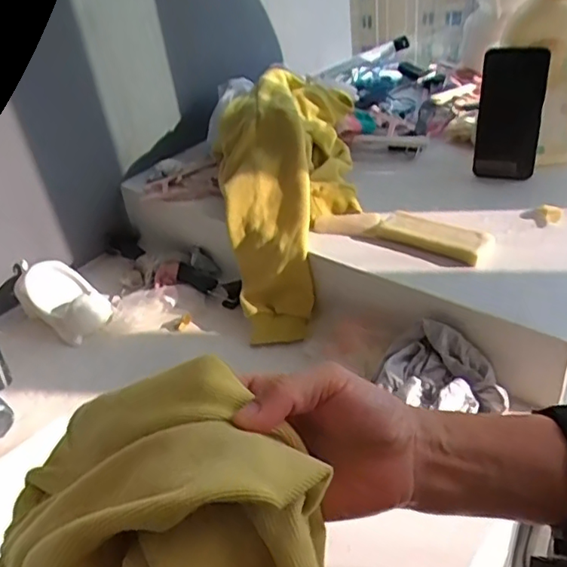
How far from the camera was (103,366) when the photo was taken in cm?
86.7

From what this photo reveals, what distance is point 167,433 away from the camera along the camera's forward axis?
0.283 metres

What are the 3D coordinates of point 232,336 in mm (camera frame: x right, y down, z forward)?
(-66, 69, 756)

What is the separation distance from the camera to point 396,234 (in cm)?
71.8

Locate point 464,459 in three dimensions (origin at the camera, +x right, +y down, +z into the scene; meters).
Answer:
(0.095, 0.093, 0.309)

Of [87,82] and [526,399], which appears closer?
[526,399]

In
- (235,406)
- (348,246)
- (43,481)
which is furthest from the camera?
(348,246)

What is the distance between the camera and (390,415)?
305 mm

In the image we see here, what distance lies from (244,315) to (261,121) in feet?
0.904

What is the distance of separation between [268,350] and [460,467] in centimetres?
44.1

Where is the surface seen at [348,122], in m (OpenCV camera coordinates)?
(0.105, -0.259, 0.941)

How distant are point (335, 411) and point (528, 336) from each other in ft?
1.183

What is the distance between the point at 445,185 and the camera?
2.980ft

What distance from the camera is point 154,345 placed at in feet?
2.677

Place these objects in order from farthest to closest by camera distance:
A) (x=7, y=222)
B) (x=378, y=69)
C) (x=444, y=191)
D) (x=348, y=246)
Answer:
(x=378, y=69)
(x=444, y=191)
(x=7, y=222)
(x=348, y=246)

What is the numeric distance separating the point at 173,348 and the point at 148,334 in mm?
40

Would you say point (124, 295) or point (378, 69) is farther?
point (378, 69)

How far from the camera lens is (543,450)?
30.9cm

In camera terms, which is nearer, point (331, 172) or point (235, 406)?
point (235, 406)

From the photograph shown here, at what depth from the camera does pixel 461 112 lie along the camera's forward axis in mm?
975

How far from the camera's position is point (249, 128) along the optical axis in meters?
0.839

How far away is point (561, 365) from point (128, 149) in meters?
0.703

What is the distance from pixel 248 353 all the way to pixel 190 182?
332mm
